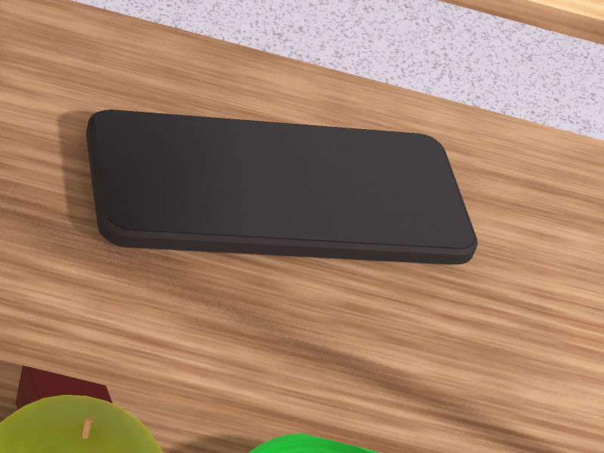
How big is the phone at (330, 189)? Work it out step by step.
Real size ≈ 14.2 cm
Edge pixels: (91, 176), (461, 197)
Size in pixels = √((461 − 91)² + (197 − 176)²) = 371 px
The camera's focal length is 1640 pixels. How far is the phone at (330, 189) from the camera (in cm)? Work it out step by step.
Depth = focal length × real size ÷ size in pixels = 1640 × 14.2 ÷ 371 = 62.8 cm
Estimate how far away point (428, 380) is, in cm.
56.2
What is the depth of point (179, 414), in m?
0.76
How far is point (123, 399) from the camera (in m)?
0.75
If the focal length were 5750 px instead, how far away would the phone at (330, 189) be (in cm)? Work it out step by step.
Depth = focal length × real size ÷ size in pixels = 5750 × 14.2 ÷ 371 = 220.1 cm
